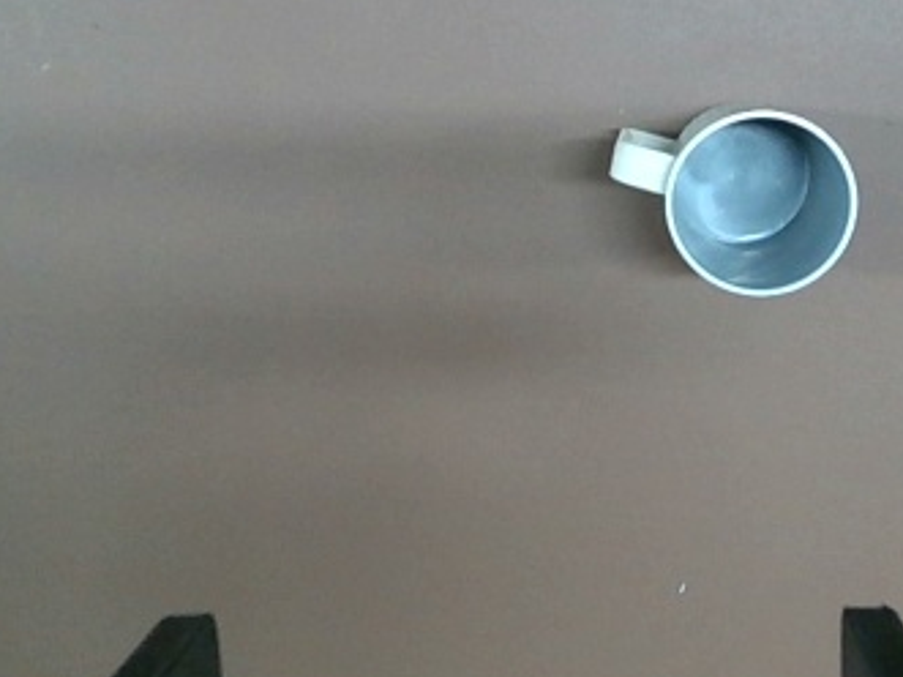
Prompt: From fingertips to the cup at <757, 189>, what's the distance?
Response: 399 millimeters

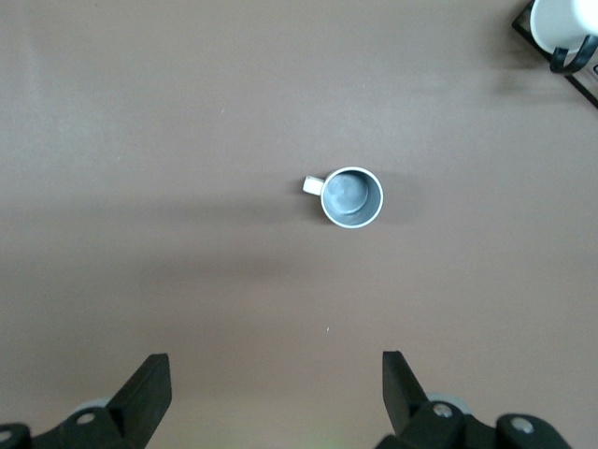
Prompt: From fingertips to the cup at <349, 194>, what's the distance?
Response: 430 millimeters

